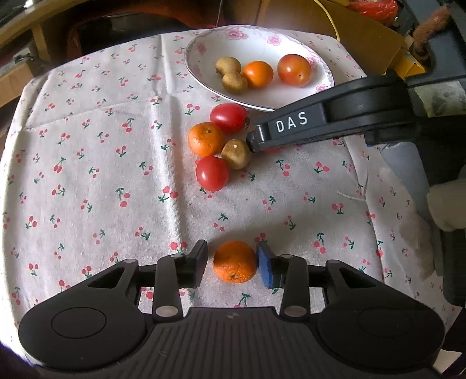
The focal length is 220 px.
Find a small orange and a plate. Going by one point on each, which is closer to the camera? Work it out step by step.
Small orange: at (234, 262), depth ≈ 13.7 cm
Plate: at (201, 46), depth ≈ 22.4 cm
Depths: 13.7 < 22.4
Closer to the camera: small orange
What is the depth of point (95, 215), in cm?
16.2
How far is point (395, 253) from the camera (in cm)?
18.6
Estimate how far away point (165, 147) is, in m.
0.191
